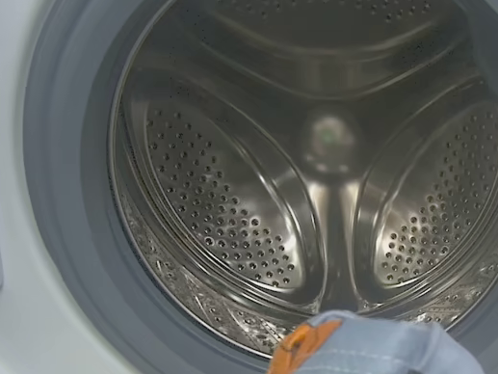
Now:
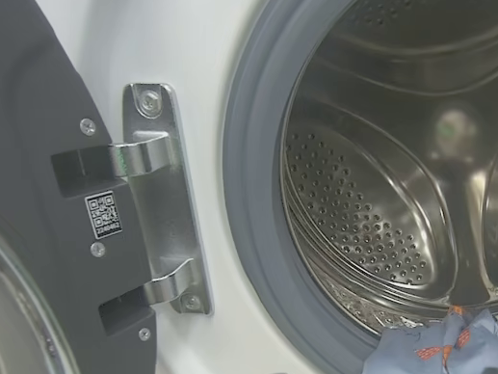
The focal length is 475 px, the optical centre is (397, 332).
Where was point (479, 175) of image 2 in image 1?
[352, 186]
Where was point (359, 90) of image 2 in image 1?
[235, 77]
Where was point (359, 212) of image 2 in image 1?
[225, 204]
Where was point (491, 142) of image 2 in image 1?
[367, 154]
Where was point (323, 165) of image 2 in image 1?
[190, 149]
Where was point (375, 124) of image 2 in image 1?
[249, 116]
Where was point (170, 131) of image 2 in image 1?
out of view
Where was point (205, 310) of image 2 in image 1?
out of view
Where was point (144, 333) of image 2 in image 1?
out of view
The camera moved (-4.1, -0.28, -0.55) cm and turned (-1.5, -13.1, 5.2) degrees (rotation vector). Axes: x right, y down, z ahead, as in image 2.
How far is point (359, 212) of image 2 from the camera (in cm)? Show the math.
Match in image 1: (225, 204)
Lens distortion: small
With the camera's turn undone = (225, 204) rotated by (1.5, 13.1, -5.2) degrees = (329, 209)
Shift in x = 329 - 359 = -30 px
Pixels from centre = 329 - 397 = -68 px
Depth = (focal length * move right - pixels from centre * move ahead) / shift = (475 * (-4.1) - (-68) * (-0.55)) / (-30) = (-1947.5 - 37.4) / (-30) = -1984.9 / (-30) = 66.2 cm
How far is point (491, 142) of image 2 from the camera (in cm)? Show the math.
Match in image 1: (367, 154)
Lens distortion: small
With the camera's turn undone = (367, 154) rotated by (1.5, 13.1, -5.2) degrees = (459, 137)
Shift in x = 459 - 491 = -32 px
Pixels from centre = 459 - 397 = 62 px
Depth = (focal length * move right - pixels from centre * move ahead) / shift = (475 * (-4.1) - 62 * (-0.55)) / (-32) = (-1947.5 - (-34.1)) / (-32) = -1913.4 / (-32) = 59.8 cm
